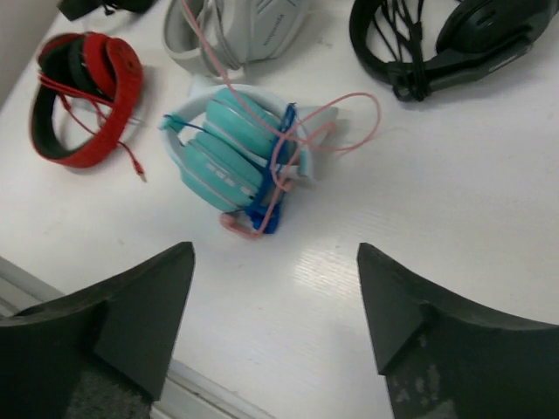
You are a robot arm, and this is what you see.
Measured at the fingertips, my distance to the blue ear cup at (220,175) is 170 millimeters.
Laterally, the headphones at (245,30) lies away from the gripper tips by 40 millimeters left.
Moving straight along its axis, the tool tip reaches the level of the headphones at (245,30) after 296 millimeters.
